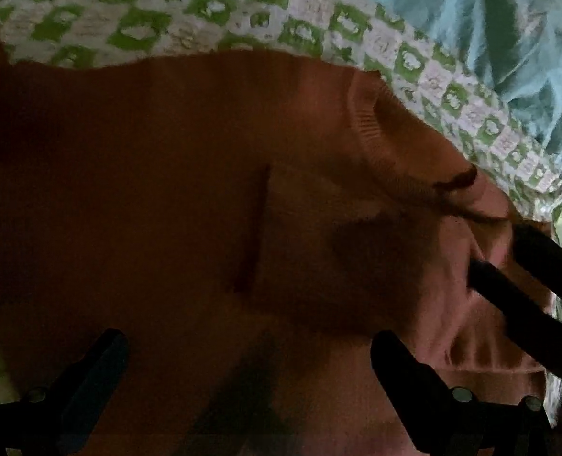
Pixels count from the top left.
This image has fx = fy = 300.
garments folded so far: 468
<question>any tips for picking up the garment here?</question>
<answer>Pinch a raised fold of the fabric and lift slowly so it doesn't snag or stretch.</answer>
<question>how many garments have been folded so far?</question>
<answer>468 garments</answer>
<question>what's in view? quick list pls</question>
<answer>reddish-brown garment, green-and-white checked fabric, light blue fabric, black gripper parts</answer>
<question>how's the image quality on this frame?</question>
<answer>It's dim and a bit soft, with the darkest areas losing detail.</answer>
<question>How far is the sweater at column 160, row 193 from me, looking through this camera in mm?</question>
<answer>134</answer>
